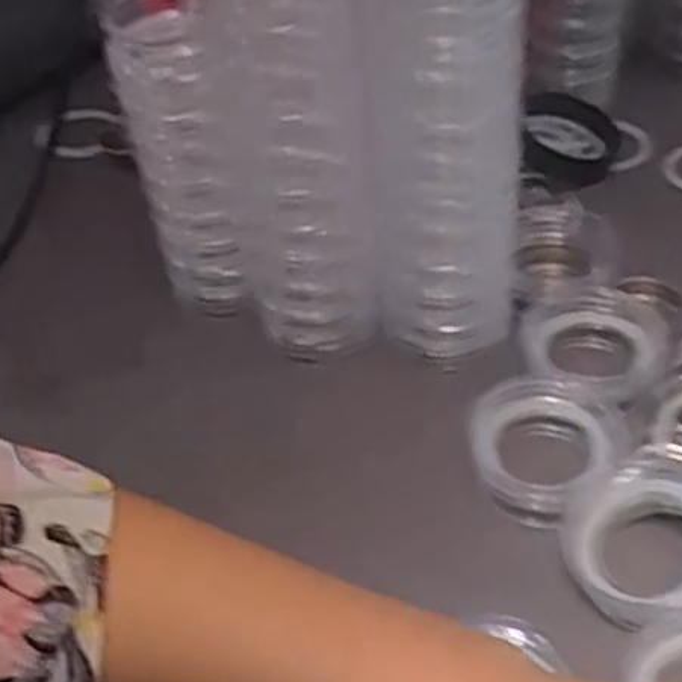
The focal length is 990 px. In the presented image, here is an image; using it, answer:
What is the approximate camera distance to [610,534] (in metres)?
0.432

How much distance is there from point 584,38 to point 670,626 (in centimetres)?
42.7

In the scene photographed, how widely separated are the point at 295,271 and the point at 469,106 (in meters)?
0.132

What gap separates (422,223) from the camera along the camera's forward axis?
1.532 ft

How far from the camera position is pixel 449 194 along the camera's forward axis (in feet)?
1.487

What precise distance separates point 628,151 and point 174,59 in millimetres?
321

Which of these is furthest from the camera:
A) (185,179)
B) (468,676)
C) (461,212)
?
(185,179)

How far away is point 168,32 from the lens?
0.489 m

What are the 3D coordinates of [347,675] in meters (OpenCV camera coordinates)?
(0.002, 0.093, 0.268)

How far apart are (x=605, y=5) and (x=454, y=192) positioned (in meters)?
0.279

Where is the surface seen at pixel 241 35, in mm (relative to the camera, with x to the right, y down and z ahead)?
(-41, -127, 423)

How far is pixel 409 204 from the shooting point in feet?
1.506

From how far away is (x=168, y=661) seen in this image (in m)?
0.281

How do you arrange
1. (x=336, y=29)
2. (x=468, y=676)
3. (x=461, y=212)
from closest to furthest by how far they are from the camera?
(x=468, y=676) < (x=336, y=29) < (x=461, y=212)

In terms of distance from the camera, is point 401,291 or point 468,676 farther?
point 401,291

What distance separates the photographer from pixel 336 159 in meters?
0.448

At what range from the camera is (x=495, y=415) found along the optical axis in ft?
1.520

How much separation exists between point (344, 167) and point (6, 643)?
250 millimetres

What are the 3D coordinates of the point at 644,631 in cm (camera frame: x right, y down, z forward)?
(12.0, 11.4, 37.6)

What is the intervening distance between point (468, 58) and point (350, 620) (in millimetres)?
240

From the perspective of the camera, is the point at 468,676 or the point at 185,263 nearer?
the point at 468,676

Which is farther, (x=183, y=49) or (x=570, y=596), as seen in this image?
(x=183, y=49)

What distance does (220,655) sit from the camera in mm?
274
